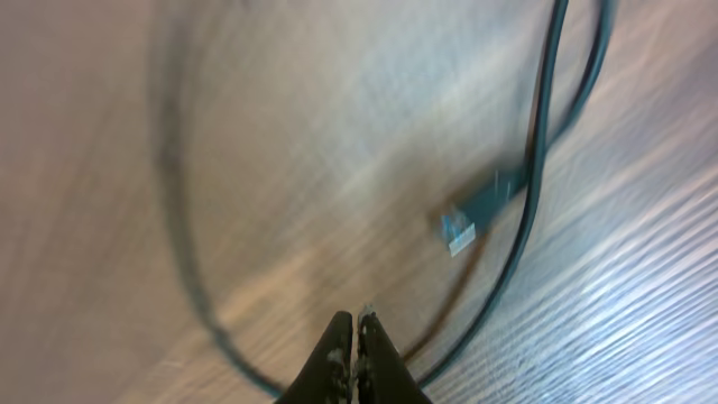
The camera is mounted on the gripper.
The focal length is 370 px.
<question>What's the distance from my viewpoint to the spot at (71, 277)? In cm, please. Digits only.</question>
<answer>20.0</answer>
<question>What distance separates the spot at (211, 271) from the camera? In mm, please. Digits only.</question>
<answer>178</answer>
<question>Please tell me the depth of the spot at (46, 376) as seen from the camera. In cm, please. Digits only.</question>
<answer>21.3</answer>
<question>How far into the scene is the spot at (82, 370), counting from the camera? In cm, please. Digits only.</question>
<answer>20.6</answer>
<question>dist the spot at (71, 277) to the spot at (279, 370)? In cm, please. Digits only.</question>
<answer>13.0</answer>
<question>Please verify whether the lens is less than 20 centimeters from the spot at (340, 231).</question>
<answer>Yes.</answer>
